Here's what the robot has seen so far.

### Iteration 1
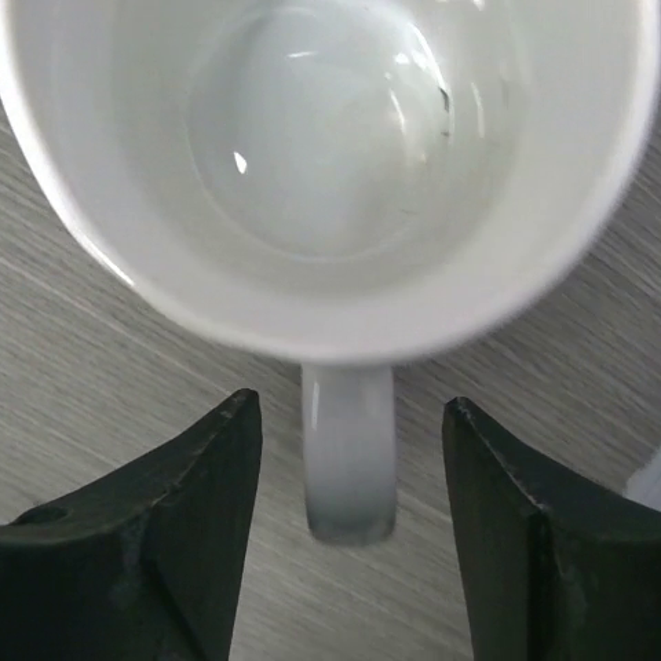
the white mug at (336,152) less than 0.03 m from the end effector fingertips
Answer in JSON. {"answer": false}

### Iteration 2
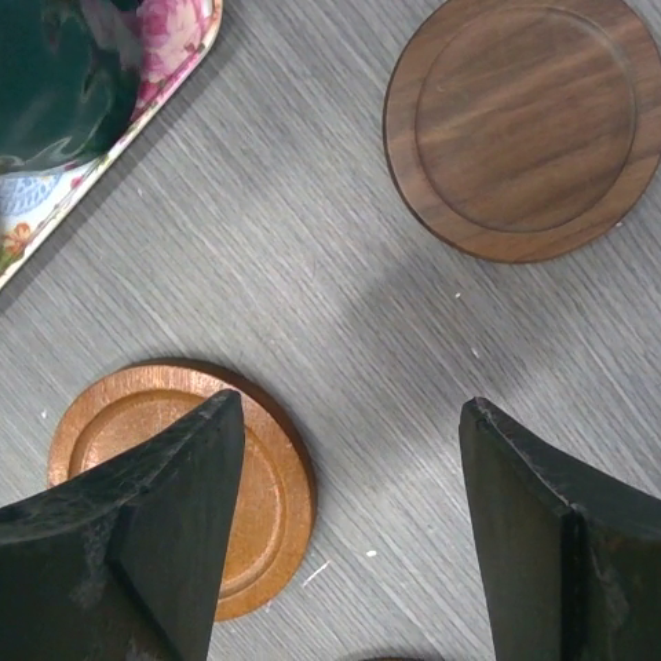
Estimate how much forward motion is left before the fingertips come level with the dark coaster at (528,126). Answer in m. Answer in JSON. {"answer_m": 0.091}
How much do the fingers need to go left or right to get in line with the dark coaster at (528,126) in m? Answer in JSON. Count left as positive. {"left_m": -0.056}

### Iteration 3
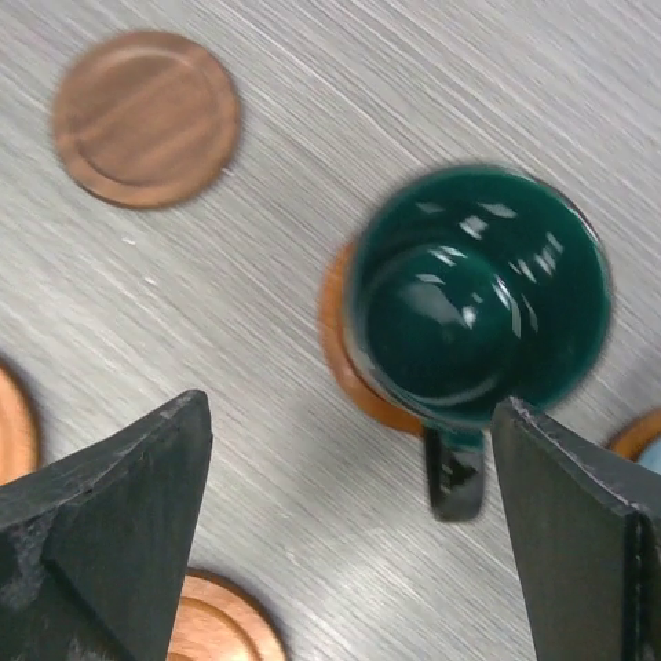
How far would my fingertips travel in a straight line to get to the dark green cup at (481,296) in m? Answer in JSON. {"answer_m": 0.112}
